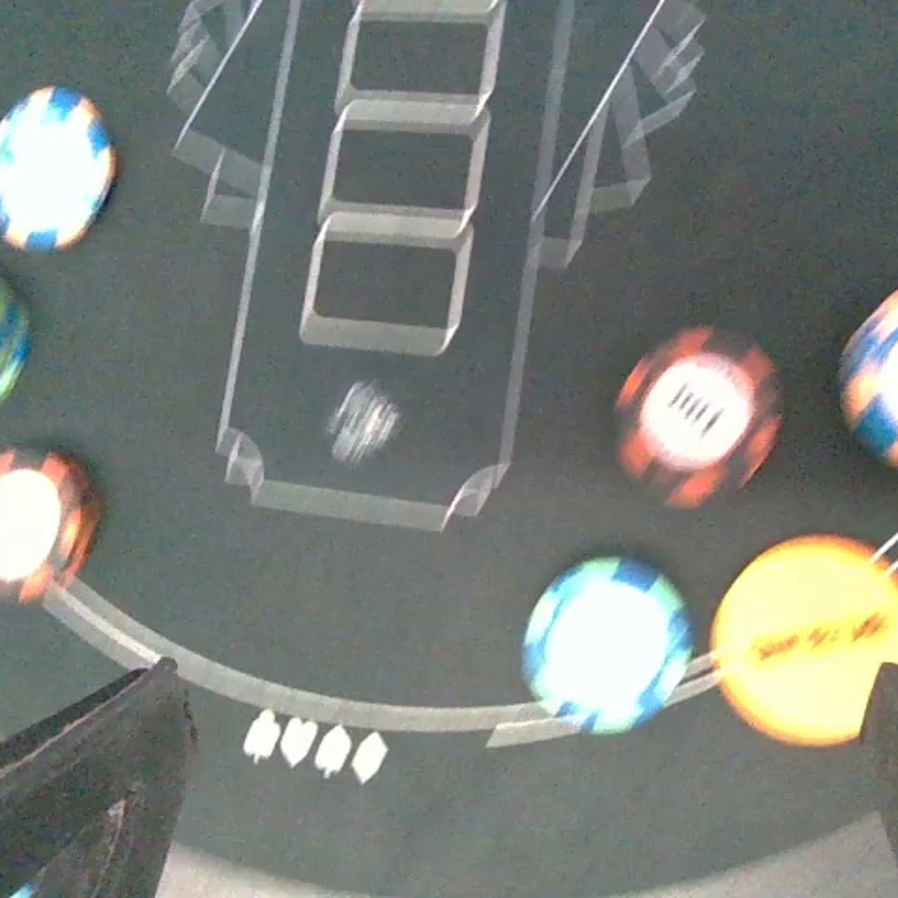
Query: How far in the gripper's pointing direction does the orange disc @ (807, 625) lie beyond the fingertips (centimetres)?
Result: 7.7 cm
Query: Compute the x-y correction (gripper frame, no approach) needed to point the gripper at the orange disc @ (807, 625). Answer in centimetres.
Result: Right by 7.2 cm, then down by 4.9 cm
